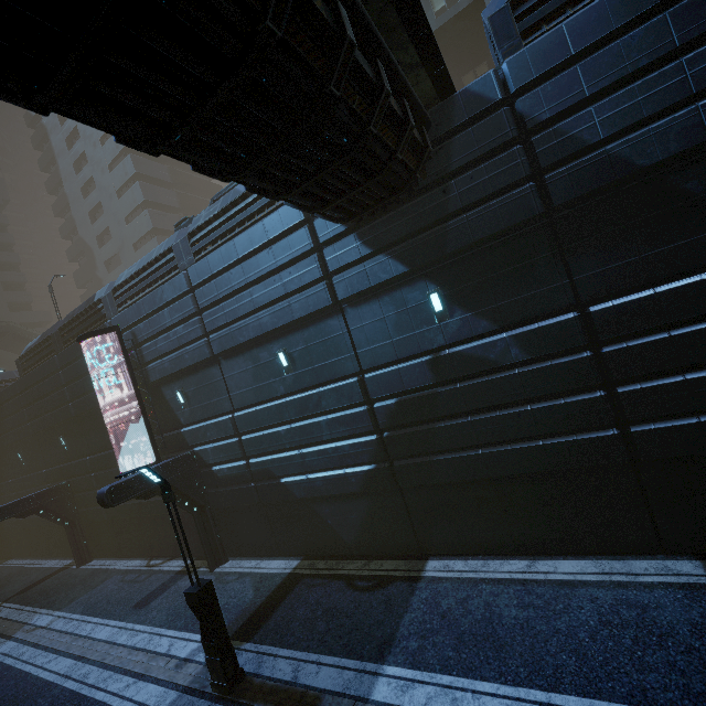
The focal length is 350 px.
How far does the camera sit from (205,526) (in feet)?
48.5

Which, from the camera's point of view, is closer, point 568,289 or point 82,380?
point 568,289

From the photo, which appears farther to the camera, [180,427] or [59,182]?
[59,182]

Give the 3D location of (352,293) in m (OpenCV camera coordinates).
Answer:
(-0.02, -1.78, 10.64)

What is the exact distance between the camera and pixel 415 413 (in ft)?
33.5

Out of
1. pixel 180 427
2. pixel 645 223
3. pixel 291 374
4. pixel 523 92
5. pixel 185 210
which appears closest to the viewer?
pixel 645 223

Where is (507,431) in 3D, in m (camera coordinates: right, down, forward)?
(4.00, 2.03, 9.10)

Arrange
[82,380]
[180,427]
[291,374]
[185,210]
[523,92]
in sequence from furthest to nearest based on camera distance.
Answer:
[185,210], [82,380], [180,427], [291,374], [523,92]

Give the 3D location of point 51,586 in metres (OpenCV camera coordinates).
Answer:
(-16.13, 12.48, 18.88)

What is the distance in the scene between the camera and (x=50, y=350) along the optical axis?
20594 mm

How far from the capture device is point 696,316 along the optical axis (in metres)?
7.14

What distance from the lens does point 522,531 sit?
9.47 m

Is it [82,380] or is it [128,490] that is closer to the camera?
[128,490]

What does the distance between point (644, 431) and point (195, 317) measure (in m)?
14.7

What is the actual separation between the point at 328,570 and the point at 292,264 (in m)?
10.3

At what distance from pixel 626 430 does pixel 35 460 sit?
31.5m

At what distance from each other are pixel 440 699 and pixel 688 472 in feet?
22.8

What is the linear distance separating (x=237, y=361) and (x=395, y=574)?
354 inches

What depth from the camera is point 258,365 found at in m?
13.1

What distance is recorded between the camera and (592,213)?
786cm

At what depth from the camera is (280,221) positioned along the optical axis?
37.7 ft

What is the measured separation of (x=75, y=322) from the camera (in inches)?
747

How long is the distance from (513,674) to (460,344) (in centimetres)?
699
